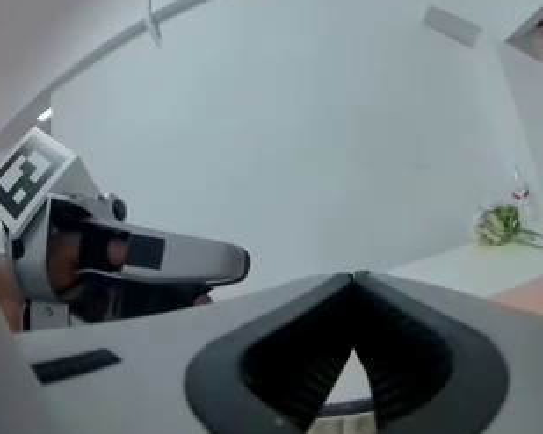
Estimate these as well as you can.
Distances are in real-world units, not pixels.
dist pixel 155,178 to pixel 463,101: 137 cm.
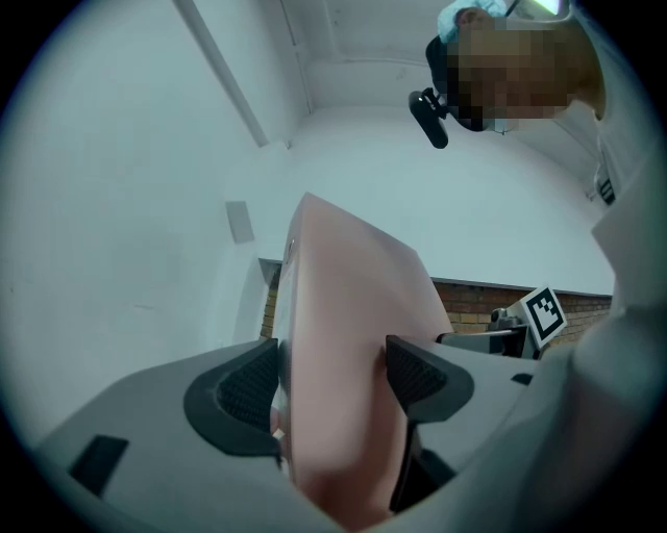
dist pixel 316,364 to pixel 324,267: 6 cm.
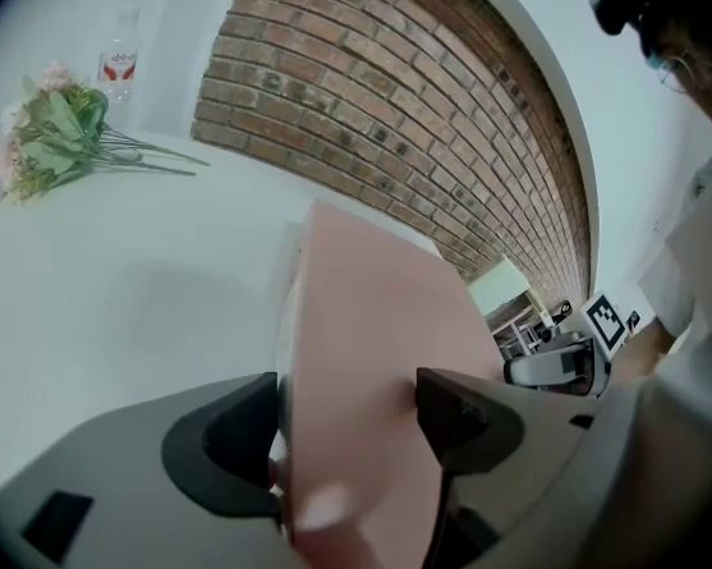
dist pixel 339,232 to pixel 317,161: 50 cm.
